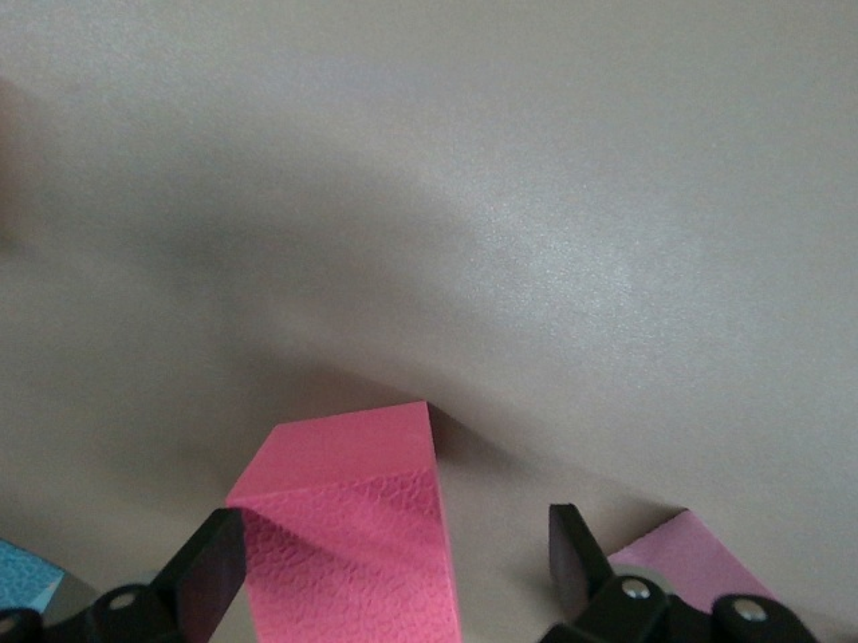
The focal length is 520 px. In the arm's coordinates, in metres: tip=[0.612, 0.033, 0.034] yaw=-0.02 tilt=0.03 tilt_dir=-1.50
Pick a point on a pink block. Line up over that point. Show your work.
Pink block: at (350, 561)
Going straight down, the gripper lands at: (397, 512)
Offset right in the picture ≈ -0.012 m
Offset up in the picture ≈ -0.005 m
Picture right, in the arm's axes = (cos(yaw), sin(yaw)) = (cos(-0.02), sin(-0.02)) = (1.000, -0.020)
Picture up, in the arm's axes = (-sin(yaw), cos(yaw)) = (0.020, 1.000)
Move = offset right × picture right + offset up × picture up = -0.012 × (1.000, -0.020) + (-0.005) × (0.020, 1.000) = (-0.012, -0.005) m
Goal = tip + move = (0.612, 0.033) + (-0.012, -0.005) = (0.600, 0.028) m
Length of the move = √((-0.012)² + (-0.005)²) = 0.013 m
Lined up to begin with (within 0.02 m)? 0.013 < 0.02, so yes
